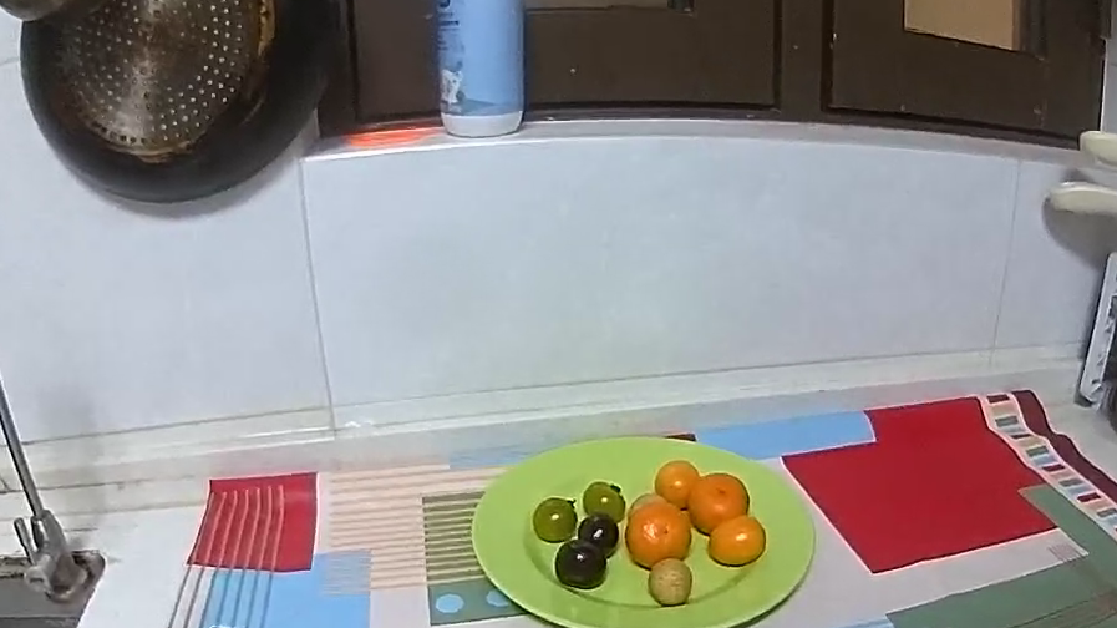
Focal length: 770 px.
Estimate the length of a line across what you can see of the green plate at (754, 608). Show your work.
Real span ≈ 21.3 cm
Edge pixels: (473, 541), (816, 541)
Span in the image = 816 − 473 = 343 px
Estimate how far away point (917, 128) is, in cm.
59.6
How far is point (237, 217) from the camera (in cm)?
46.8
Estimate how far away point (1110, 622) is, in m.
0.390
